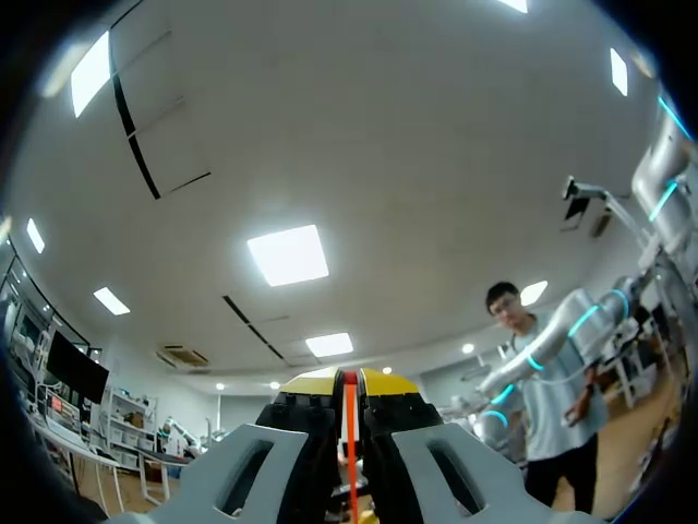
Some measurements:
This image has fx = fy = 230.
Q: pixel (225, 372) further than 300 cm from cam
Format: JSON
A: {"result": true}
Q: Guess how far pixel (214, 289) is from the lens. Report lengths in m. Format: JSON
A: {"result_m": 2.118}
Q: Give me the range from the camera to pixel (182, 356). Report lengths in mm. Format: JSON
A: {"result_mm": 3140}
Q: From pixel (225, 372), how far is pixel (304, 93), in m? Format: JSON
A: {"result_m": 4.628}
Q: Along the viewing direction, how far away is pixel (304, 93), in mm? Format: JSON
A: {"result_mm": 1046}
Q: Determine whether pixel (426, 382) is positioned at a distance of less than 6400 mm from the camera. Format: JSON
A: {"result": true}
